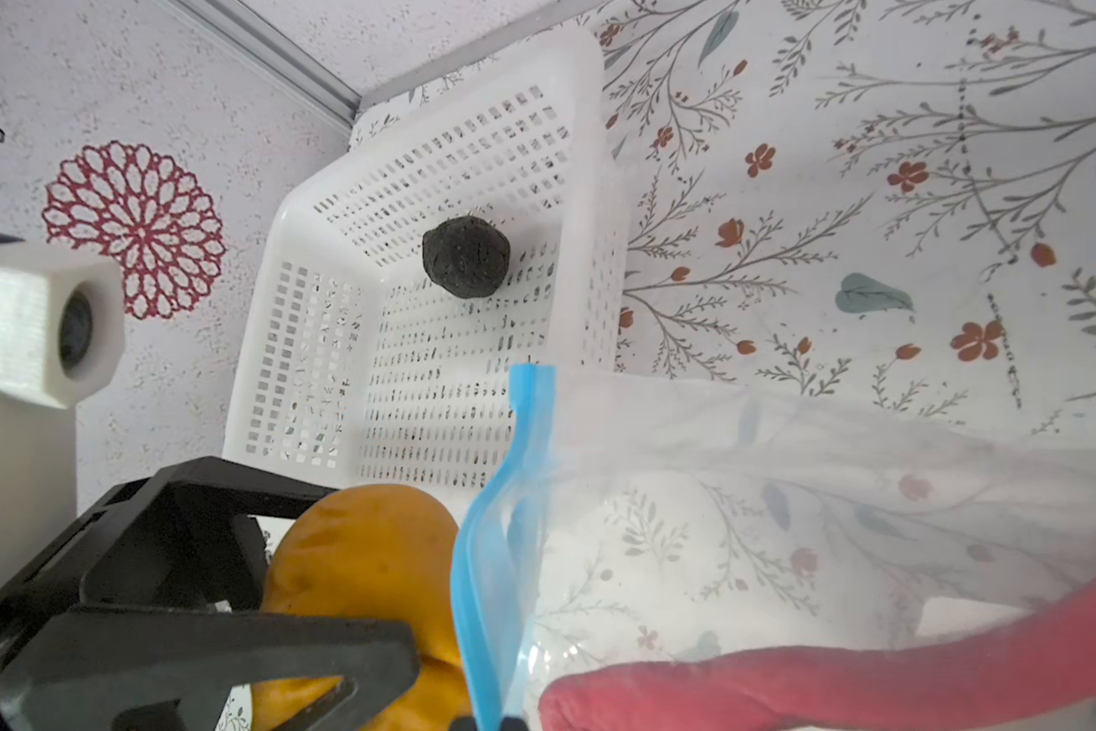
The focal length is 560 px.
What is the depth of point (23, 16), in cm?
52.0
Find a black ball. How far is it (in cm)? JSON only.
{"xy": [465, 246], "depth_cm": 38.4}
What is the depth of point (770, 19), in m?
0.324
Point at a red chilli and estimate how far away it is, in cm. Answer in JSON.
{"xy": [1062, 655], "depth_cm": 17.0}
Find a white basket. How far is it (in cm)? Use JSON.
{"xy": [371, 378], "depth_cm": 53.1}
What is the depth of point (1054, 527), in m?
0.204
